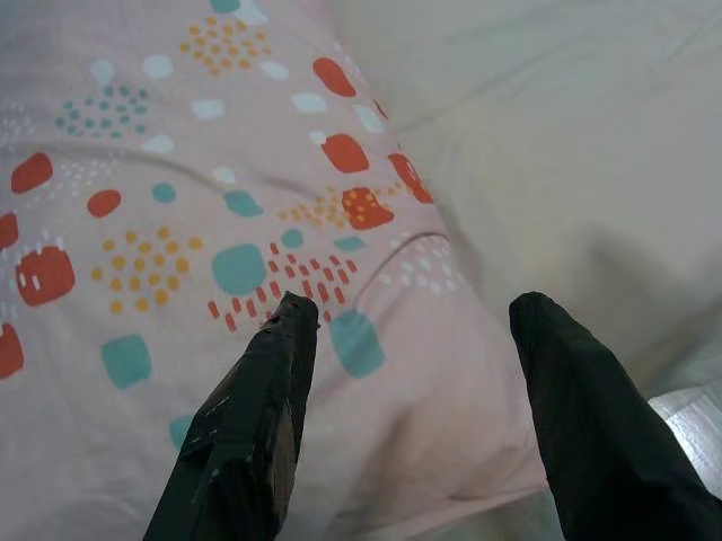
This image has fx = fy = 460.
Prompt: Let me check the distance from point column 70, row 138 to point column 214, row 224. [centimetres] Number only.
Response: 12

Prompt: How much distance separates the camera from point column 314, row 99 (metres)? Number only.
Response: 0.30

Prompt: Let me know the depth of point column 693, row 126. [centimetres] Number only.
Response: 35

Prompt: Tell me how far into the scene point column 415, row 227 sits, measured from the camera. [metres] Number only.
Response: 0.27

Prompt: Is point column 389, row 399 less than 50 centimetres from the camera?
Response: yep

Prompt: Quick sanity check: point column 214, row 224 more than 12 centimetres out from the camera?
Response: yep

